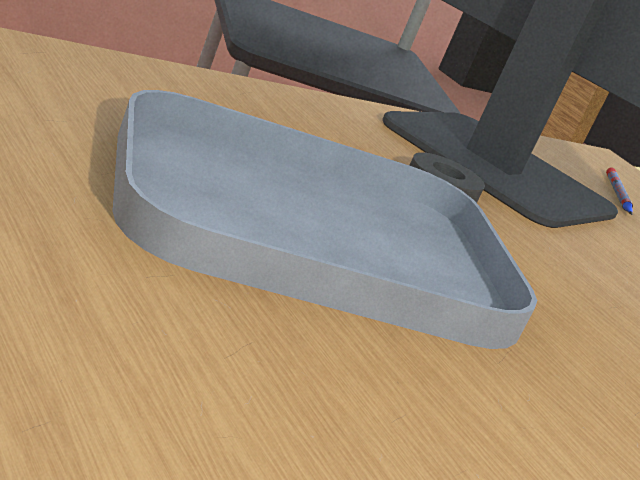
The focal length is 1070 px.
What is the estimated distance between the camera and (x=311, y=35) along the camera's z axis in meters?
2.017

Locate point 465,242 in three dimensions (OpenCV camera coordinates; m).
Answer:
(0.116, 0.002, 0.857)

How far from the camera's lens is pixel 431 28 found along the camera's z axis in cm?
514.6

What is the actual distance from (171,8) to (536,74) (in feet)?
9.196

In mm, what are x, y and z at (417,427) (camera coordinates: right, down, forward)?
(53, 102, 583)

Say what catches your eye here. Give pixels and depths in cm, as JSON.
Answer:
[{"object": "pen", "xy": [619, 190], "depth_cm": 116.4}]

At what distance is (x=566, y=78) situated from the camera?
1026mm

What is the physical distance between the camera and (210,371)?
55.4cm

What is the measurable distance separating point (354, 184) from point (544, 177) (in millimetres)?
292

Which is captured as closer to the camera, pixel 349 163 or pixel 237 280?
pixel 237 280

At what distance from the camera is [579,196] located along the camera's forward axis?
1077 millimetres

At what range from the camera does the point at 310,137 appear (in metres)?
0.865

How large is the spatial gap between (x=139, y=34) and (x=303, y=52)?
4.892ft

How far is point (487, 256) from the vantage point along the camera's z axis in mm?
821

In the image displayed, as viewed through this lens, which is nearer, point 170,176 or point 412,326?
point 412,326

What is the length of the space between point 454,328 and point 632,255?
0.377 m

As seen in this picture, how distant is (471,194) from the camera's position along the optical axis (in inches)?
36.80

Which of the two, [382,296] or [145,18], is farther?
[145,18]
